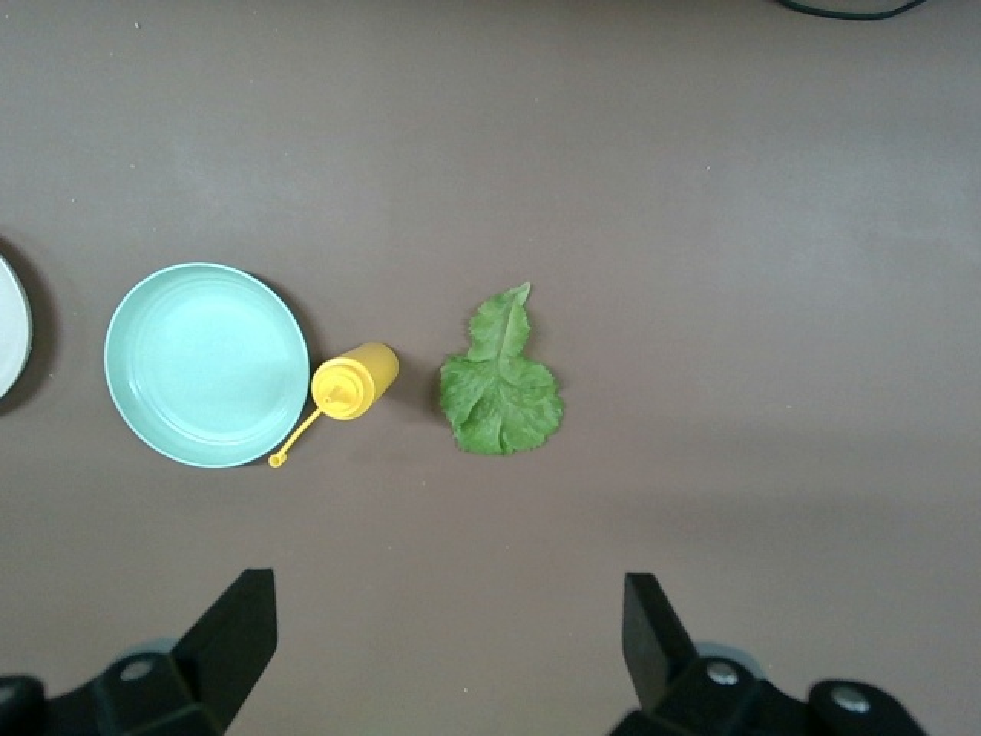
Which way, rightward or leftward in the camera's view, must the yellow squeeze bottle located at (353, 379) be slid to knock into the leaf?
rightward

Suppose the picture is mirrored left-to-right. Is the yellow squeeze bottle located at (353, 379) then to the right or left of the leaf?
right

